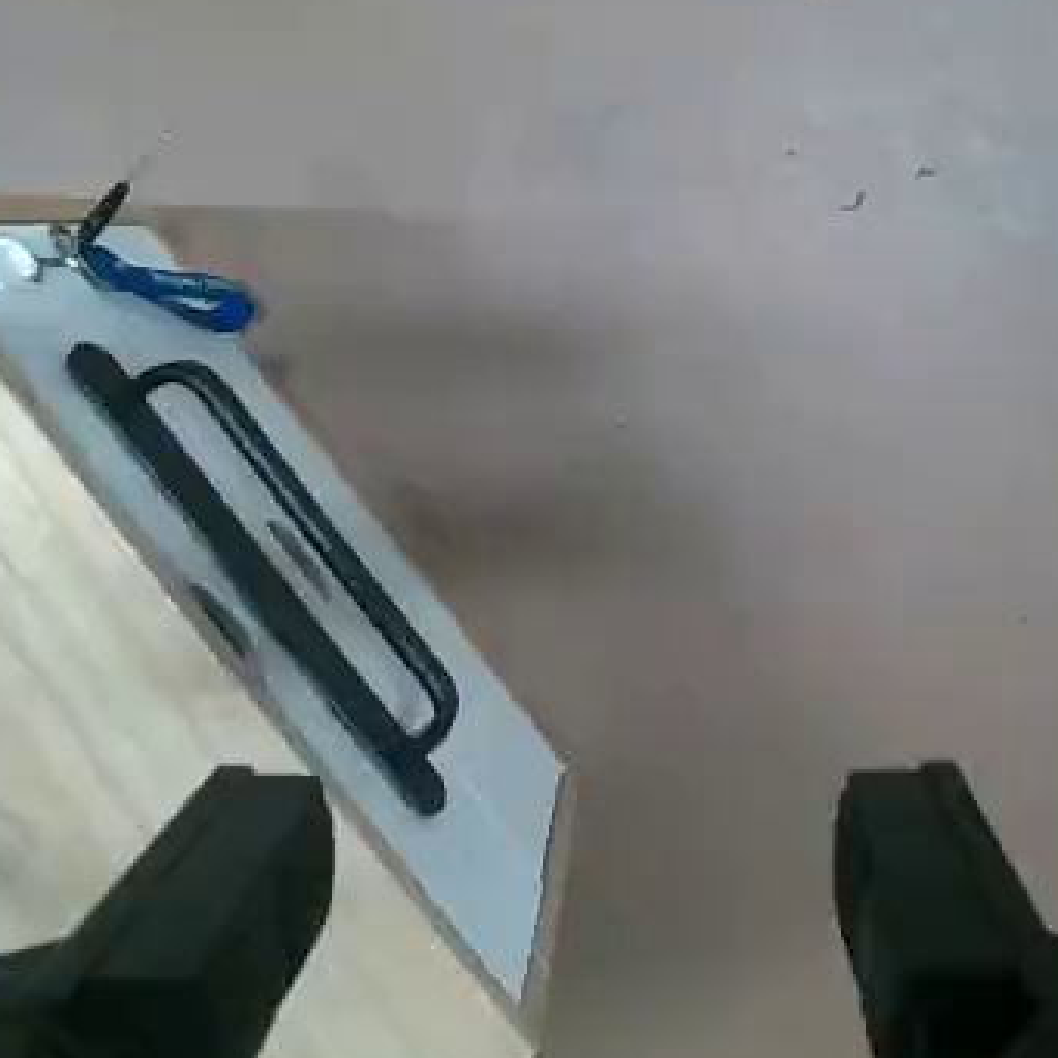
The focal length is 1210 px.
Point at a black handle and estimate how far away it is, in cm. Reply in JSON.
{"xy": [401, 746], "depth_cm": 43.0}
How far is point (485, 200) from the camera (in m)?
0.558
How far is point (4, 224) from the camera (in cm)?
42.4
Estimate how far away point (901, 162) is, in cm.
55.3
